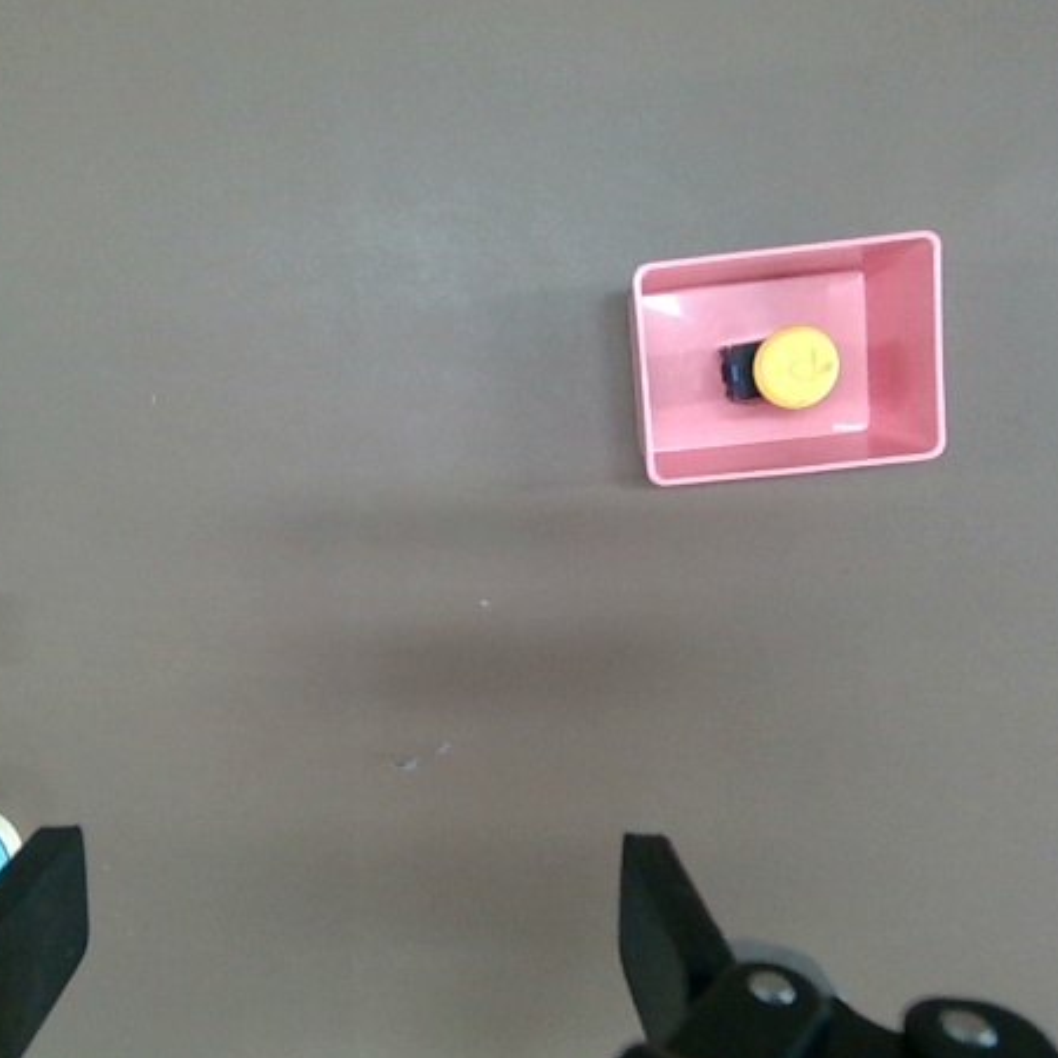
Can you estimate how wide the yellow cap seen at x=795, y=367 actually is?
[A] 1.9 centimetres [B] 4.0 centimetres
[B]
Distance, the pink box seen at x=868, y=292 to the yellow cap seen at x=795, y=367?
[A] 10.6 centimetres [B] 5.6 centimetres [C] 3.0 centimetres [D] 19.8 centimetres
[A]
